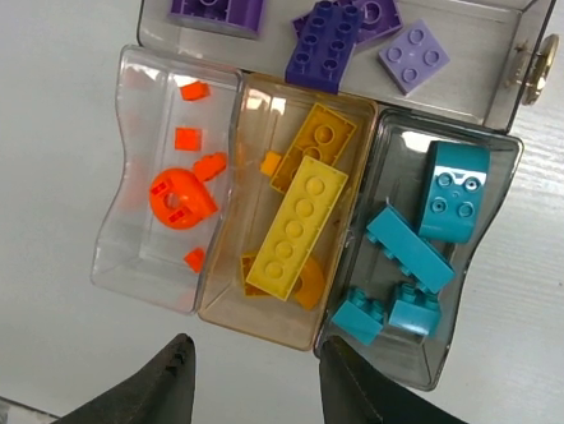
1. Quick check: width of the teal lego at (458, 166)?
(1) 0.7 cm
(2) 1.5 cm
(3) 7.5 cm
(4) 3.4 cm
(4)
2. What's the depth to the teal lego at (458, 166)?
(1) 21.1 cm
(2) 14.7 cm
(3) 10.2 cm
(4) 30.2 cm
(4)
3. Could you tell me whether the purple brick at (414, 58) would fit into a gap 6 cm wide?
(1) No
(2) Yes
(2)
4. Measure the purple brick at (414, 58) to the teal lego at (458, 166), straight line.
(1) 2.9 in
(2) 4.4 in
(1)
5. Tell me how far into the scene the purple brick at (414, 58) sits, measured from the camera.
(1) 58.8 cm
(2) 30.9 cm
(2)
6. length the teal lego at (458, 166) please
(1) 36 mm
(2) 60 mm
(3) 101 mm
(2)
